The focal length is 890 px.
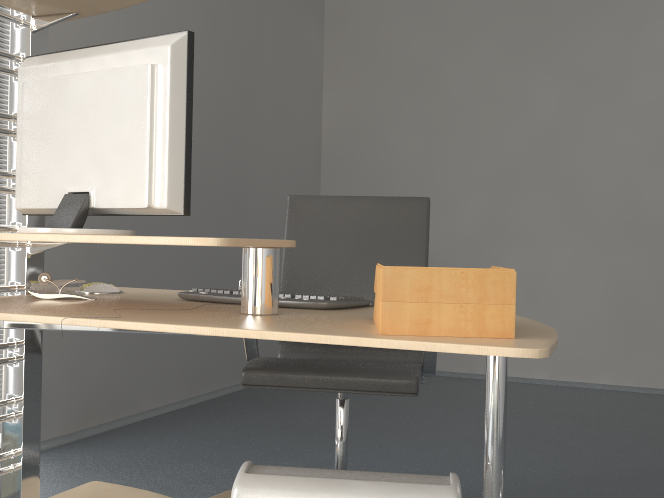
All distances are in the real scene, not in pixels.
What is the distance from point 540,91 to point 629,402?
81.1 inches

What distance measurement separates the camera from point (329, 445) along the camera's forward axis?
3881mm

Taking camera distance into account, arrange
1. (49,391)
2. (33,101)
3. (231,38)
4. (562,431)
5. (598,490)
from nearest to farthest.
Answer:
(33,101) < (598,490) < (49,391) < (562,431) < (231,38)

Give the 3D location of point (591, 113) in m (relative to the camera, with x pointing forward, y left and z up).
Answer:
(5.74, -1.66, 0.87)

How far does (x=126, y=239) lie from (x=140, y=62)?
0.41 metres

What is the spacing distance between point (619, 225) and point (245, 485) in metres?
4.50

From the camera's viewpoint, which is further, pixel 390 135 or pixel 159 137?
pixel 390 135

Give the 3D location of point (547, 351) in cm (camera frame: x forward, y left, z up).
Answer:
(137, -33, -16)

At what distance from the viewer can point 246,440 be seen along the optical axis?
393 cm

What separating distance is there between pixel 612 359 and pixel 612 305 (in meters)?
0.34

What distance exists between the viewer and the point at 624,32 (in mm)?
5670

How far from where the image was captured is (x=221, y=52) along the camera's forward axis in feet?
16.4

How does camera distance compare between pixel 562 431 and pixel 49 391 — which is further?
pixel 562 431

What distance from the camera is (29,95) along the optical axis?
199 cm

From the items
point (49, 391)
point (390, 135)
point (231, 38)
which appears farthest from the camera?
point (390, 135)

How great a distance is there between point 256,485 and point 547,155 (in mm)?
4567

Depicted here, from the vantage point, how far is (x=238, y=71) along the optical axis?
5.20 m

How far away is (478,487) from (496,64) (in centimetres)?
346

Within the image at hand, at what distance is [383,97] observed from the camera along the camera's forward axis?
20.5ft

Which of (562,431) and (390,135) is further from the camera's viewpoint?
(390,135)

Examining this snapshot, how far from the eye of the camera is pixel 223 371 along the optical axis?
5.12m

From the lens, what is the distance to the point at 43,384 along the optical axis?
3.66m

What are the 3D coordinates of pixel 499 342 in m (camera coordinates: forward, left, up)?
(1.43, -0.27, -0.15)
